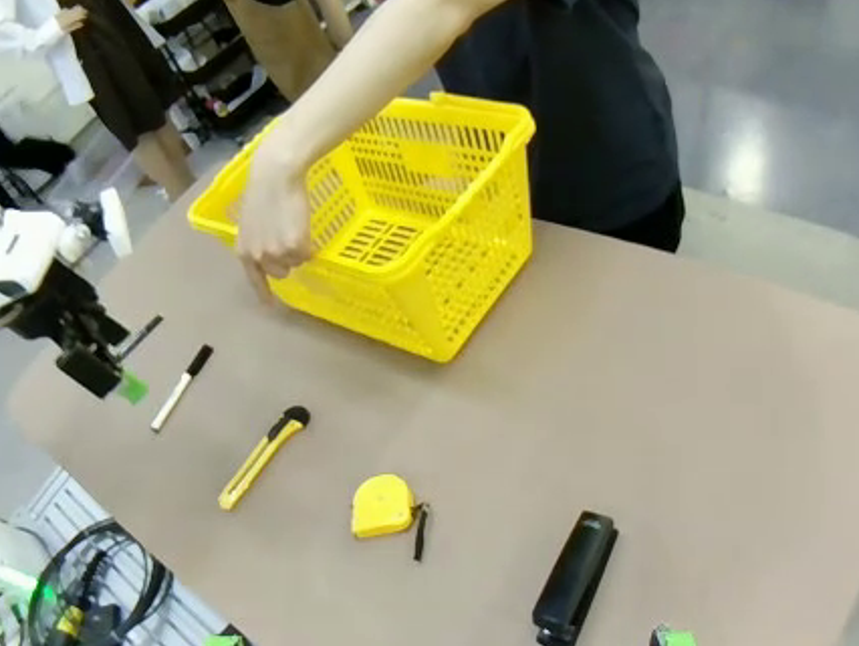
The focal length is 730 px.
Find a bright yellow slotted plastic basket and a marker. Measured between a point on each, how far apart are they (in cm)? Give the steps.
Bright yellow slotted plastic basket: at (410, 285), depth ≈ 66.2 cm
Marker: at (204, 356), depth ≈ 94.2 cm
Gap in the image plane ≈ 28.9 cm
Depth gap = 94.2 - 66.2 = 28.0 cm
Total distance = √(gap in the image plane² + depth gap²) = √(28.9² + 28.0²) = 40.2 cm
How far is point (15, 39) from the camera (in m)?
1.771
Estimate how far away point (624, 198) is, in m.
0.950
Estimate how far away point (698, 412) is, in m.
0.674
